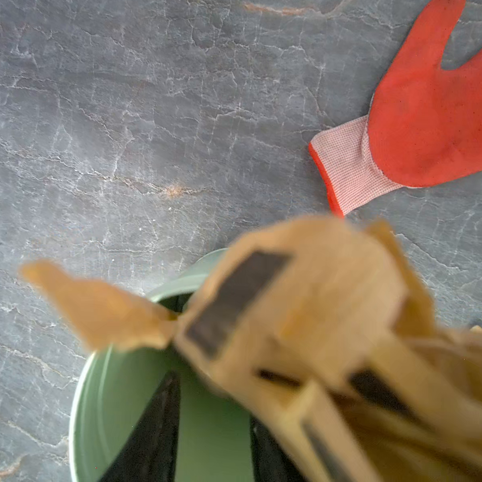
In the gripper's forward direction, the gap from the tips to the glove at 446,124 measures 16.3 centimetres.
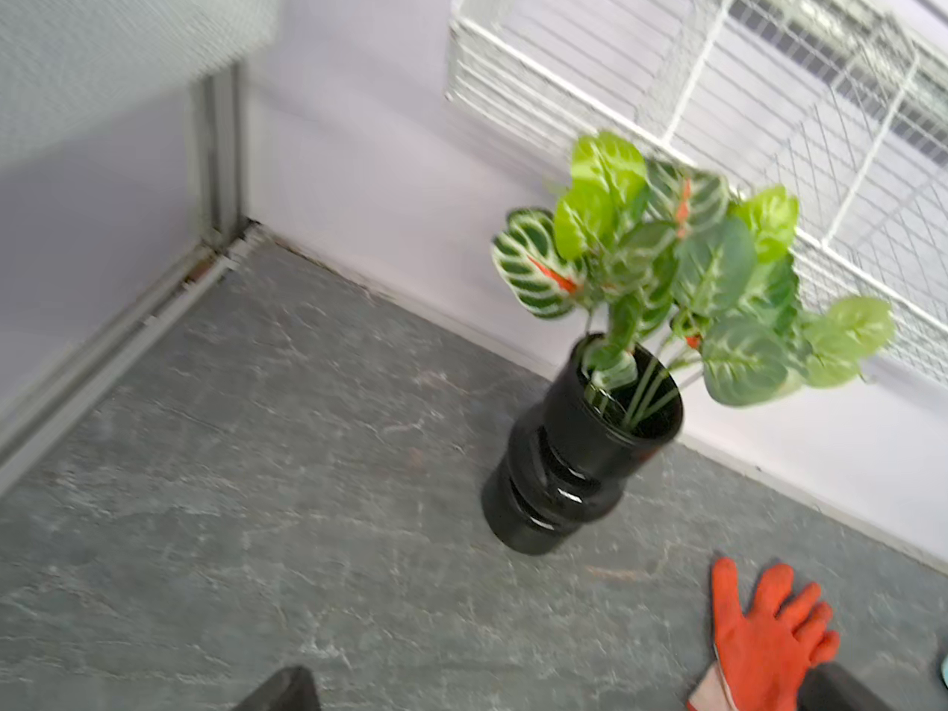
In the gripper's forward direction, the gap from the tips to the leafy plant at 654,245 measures 20.7 centimetres.
